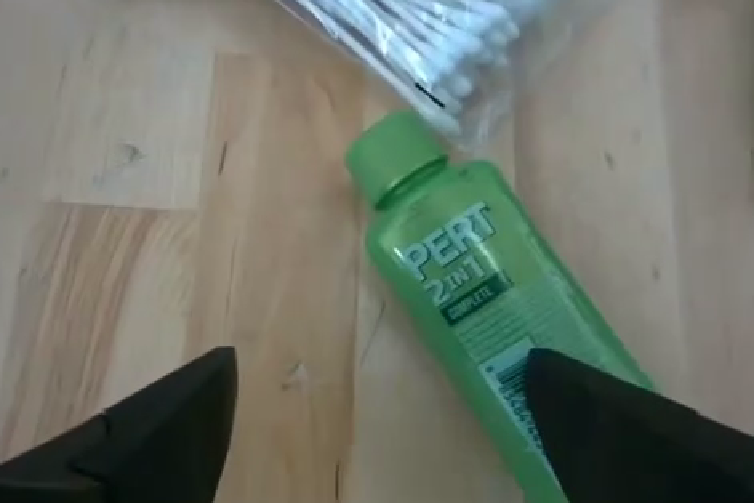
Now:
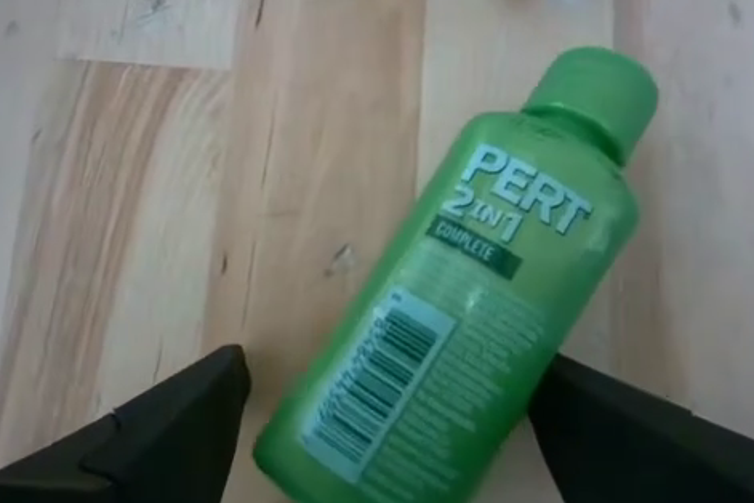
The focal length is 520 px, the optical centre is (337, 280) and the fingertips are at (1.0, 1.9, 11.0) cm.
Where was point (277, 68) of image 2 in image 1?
[234, 210]
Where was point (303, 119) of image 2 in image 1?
[257, 253]
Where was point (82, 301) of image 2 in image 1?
[66, 416]
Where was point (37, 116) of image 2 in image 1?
[24, 254]
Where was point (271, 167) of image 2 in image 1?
[233, 295]
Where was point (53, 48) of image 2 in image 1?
[40, 193]
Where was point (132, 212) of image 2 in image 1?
[111, 335]
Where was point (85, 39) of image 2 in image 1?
[69, 185]
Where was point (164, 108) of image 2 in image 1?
[139, 244]
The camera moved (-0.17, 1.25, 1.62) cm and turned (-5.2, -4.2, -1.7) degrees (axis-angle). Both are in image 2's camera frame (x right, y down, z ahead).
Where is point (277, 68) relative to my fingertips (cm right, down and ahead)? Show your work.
Match in image 1: (234, 210)
Lens distortion: small
Without the rotation = (234, 210) rotated by (5.2, 4.2, 1.7) degrees = (275, 160)
Parallax in y = 160 - 68 = 92 px
Pixels from centre = 160 - 280 = -120 px
Depth = (focal length * move down - pixels from centre * move ahead) / parallax = (520 * 1.25 - (-120) * 1.62) / 92 = (650 - (-194.4)) / 92 = 844.4 / 92 = 9.2 cm
Right of the camera = (x - centre x) * depth / focal length = (277 - 337) * 9.2 / 520 = -1.1 cm
Down from the camera = (y - centre y) * depth / focal length = (68 - 280) * 9.2 / 520 = -3.8 cm
Offset = (right, down, depth) - fingertips = (-1.1, -3.8, 9.2) - (1.0, 1.9, 11.0) = (-2.1, -5.7, -1.8) cm
If I closed now, would that point be between the fingertips? no
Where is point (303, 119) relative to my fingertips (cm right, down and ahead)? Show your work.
Match in image 1: (257, 253)
Lens distortion: small
Without the rotation = (257, 253) rotated by (5.2, 4.2, 1.7) degrees = (297, 204)
Parallax in y = 204 - 119 = 85 px
Pixels from centre = 204 - 280 = -76 px
Depth = (focal length * move down - pixels from centre * move ahead) / parallax = (520 * 1.25 - (-76) * 1.62) / 85 = (650 - (-123.12)) / 85 = 773.12 / 85 = 9.1 cm
Right of the camera = (x - centre x) * depth / focal length = (303 - 337) * 9.1 / 520 = -0.6 cm
Down from the camera = (y - centre y) * depth / focal length = (119 - 280) * 9.1 / 520 = -2.8 cm
Offset = (right, down, depth) - fingertips = (-0.6, -2.8, 9.1) - (1.0, 1.9, 11.0) = (-1.6, -4.7, -1.9) cm
If I closed now, would that point be between the fingertips? no
